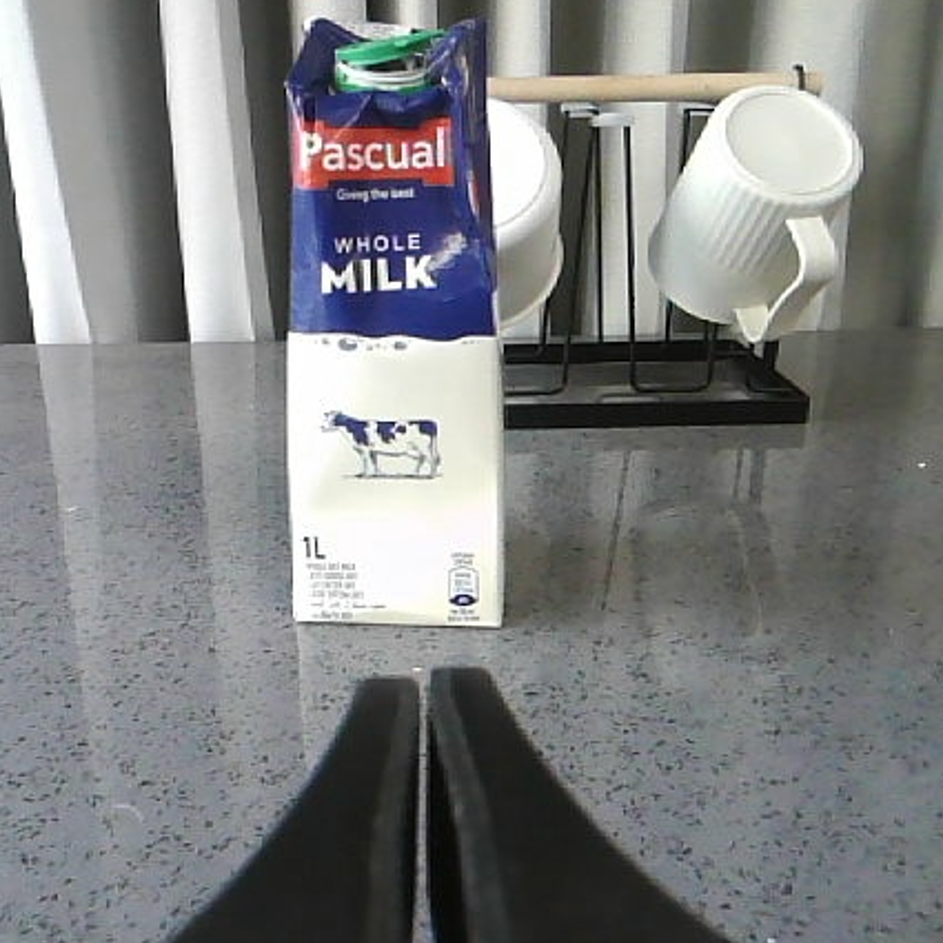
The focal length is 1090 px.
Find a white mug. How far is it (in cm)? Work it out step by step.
Position in the image: (742, 254)
Endpoints: (681, 171), (832, 242)
Span in the image = sqrt((832 - 681)**2 + (242 - 171)**2) = 167 px
True span ~ 8.5 cm
Depth = focal length * true span / span in the image = 1090 * 8.5 / 167 = 55.5 cm
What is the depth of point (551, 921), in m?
0.069
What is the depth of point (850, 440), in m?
0.567
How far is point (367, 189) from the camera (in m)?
0.331
